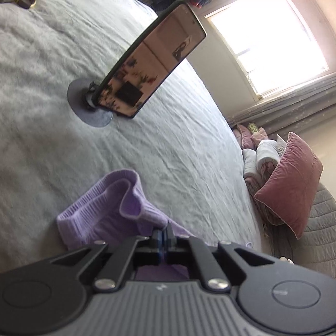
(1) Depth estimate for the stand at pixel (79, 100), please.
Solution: Looks like 24 cm.
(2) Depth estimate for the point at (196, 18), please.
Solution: About 19 cm from the camera.
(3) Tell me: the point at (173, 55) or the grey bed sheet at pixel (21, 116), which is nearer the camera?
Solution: The grey bed sheet at pixel (21, 116) is nearer.
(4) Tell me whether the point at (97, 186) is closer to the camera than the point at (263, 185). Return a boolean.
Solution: True
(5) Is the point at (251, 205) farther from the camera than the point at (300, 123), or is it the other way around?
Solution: I think the point at (300, 123).
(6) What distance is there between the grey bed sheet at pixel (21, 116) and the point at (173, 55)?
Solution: Somewhere around 19 cm.
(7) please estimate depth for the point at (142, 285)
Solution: Close to 6 cm.
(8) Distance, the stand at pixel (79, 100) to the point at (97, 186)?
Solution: They're about 13 cm apart.
